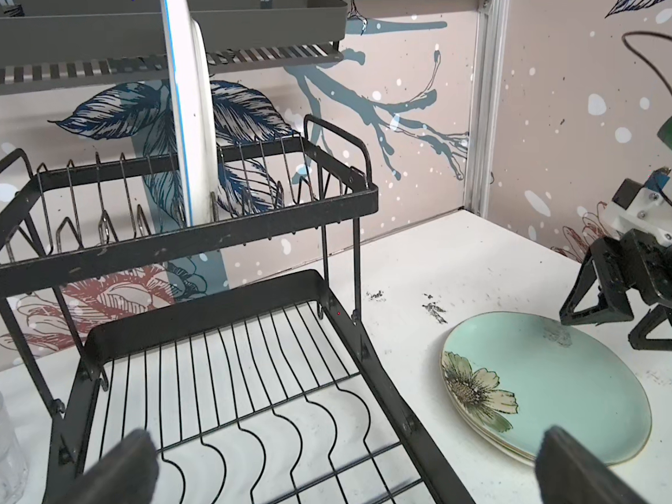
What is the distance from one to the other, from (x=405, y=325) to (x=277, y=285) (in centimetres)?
18.5

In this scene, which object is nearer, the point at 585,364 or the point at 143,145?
the point at 585,364

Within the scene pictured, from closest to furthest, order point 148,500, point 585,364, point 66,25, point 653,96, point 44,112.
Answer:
point 148,500
point 66,25
point 585,364
point 44,112
point 653,96

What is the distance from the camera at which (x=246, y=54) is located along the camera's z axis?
413mm

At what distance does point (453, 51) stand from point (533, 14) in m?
0.143

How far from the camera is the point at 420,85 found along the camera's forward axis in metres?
0.726

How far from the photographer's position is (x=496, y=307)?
56.7cm

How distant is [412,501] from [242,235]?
0.263 meters

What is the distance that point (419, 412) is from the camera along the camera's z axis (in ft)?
1.412

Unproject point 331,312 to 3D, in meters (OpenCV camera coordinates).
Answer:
(-0.005, 0.072, 0.515)

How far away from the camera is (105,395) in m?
0.469

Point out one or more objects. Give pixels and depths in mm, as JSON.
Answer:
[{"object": "dish rack", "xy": [162, 245], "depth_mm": 244}]

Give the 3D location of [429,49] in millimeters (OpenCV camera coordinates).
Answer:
(176, -356, 703)

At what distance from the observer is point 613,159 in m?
0.609

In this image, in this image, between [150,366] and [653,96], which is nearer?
[150,366]

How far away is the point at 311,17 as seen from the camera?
421mm

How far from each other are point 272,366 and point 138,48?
1.139 ft

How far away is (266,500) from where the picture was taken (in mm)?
349
